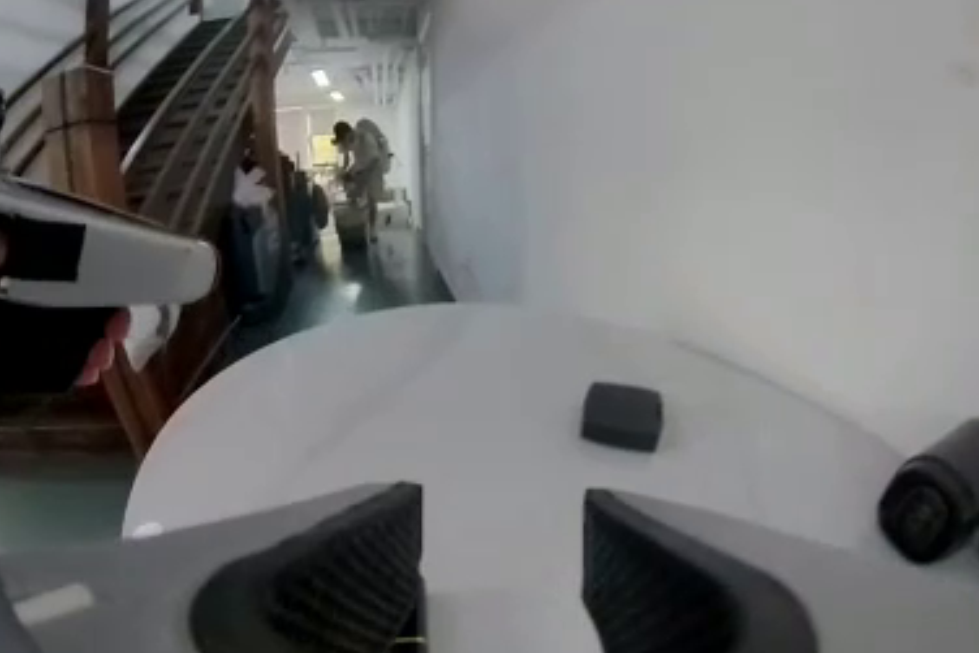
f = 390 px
(1) Width across the compact at 626,417, please.
Solution: 2.5 in
